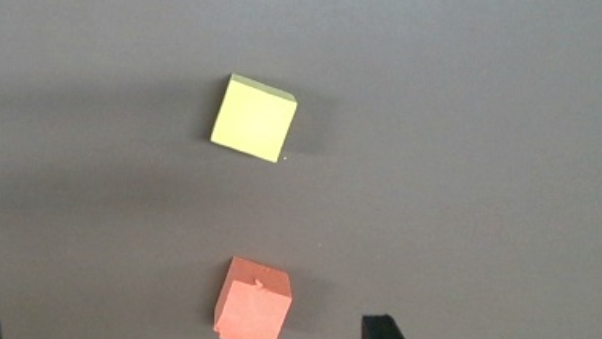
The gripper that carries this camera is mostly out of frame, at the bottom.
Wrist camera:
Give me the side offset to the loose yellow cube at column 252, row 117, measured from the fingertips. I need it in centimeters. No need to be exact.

right 4

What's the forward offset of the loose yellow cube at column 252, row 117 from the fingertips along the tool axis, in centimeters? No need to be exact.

38

